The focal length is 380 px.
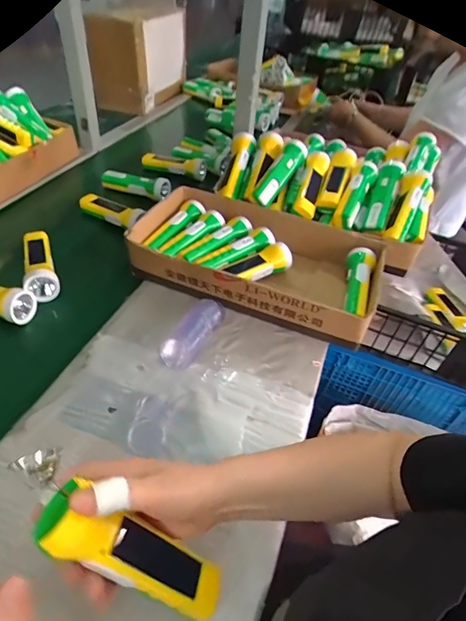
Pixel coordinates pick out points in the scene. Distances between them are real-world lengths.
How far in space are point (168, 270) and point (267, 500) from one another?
402 mm

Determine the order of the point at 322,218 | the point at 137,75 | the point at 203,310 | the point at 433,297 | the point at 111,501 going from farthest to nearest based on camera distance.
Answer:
the point at 137,75
the point at 433,297
the point at 322,218
the point at 203,310
the point at 111,501

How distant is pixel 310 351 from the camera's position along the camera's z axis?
603 millimetres

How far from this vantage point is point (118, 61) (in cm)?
117.6

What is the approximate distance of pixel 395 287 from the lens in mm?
969

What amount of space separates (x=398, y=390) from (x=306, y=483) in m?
0.639

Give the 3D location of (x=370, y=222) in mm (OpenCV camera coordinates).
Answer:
(267, -171, 747)

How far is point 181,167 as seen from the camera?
3.157 feet

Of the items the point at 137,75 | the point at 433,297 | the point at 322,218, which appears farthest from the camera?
the point at 137,75

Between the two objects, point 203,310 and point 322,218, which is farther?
point 322,218

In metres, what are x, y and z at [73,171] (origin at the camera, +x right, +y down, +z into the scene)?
(-0.442, -0.384, 1.056)

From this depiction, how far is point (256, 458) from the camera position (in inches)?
13.80

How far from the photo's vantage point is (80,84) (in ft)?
3.099

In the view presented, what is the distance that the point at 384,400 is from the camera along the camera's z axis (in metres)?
0.940

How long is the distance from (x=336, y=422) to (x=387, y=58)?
142.9cm

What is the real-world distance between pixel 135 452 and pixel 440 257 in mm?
928

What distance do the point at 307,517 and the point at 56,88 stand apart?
4.402 ft

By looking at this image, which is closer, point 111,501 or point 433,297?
point 111,501

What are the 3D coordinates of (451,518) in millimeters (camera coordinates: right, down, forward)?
(142, 136, 250)

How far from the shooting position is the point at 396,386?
89.7 cm

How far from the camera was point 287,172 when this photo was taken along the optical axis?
2.513ft

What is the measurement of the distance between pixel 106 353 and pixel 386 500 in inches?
15.86

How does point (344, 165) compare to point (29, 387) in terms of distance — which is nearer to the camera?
point (29, 387)
